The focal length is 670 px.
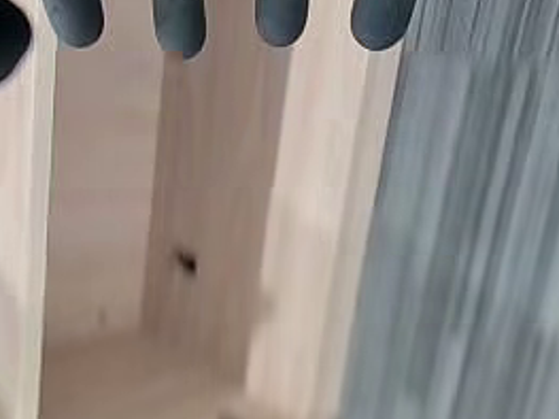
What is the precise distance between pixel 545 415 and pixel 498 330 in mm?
90

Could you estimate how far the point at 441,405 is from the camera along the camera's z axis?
80.6 cm

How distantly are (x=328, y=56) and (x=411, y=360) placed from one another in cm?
36.3

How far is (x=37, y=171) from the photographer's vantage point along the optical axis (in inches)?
19.06

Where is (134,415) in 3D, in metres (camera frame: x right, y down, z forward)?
(-0.157, 0.225, 0.719)

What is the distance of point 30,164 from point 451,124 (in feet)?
1.554

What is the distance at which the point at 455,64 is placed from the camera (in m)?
0.765

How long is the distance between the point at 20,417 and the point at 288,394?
398mm

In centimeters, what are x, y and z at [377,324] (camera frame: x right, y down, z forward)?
(11.2, 13.7, 84.5)

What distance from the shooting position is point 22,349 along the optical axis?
51.5cm

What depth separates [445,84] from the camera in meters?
0.774

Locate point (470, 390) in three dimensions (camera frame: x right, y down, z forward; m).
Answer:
(0.200, 0.195, 0.786)

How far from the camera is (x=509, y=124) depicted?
2.420 feet

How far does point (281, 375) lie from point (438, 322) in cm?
19.9

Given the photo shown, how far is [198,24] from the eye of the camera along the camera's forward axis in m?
0.178

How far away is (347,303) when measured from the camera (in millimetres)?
851

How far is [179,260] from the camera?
940 millimetres

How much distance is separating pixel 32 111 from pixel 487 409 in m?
0.573
